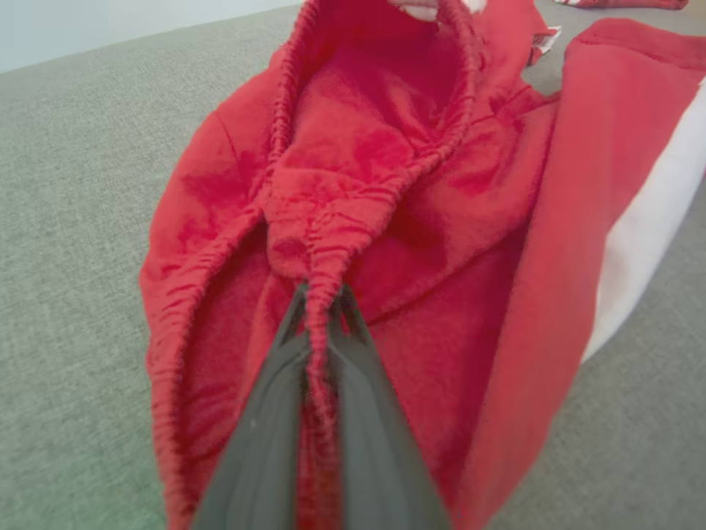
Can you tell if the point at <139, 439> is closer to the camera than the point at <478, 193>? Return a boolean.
True
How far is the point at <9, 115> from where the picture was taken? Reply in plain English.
Depth: 6.8 inches.
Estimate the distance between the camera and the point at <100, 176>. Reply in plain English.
Close to 5.6 inches.
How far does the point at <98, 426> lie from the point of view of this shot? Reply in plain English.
Roughly 3.4 inches from the viewpoint.
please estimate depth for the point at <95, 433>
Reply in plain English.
The point at <95, 433> sits about 3.4 inches away.
